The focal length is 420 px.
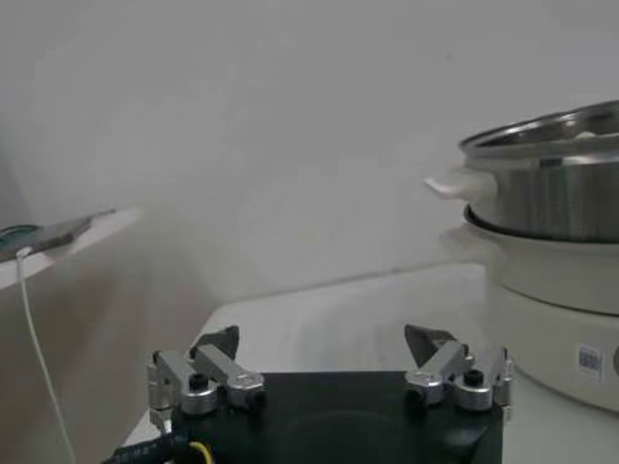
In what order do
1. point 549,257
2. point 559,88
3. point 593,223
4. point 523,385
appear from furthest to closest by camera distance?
point 559,88
point 523,385
point 549,257
point 593,223

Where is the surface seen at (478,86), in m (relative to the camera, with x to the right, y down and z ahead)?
(0.260, -0.224, 0.644)

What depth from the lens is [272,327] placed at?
61.8 centimetres

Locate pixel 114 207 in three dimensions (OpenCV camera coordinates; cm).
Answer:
(-35.5, -4.4, 74.2)

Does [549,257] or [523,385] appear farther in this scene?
[523,385]

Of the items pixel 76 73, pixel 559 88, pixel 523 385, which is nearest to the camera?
pixel 523 385

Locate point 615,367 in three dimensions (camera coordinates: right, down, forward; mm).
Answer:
(221, 98, 300)

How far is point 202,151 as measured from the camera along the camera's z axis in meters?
0.705

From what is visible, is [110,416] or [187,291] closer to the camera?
[187,291]

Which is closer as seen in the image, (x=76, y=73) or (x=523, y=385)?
(x=523, y=385)

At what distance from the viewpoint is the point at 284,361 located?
519 millimetres

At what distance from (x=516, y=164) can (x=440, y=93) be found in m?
0.378

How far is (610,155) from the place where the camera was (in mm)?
261

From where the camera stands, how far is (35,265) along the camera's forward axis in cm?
38.1

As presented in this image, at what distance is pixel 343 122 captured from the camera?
675 mm

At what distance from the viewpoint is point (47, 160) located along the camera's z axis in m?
0.733

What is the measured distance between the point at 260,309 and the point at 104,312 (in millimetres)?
335

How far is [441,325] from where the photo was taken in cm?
51.7

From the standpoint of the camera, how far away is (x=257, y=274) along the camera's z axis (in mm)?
749

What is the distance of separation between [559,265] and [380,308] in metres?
0.317

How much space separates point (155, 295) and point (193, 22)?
1.582ft

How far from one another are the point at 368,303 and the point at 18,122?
2.249ft

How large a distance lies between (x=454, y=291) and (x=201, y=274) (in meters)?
0.439
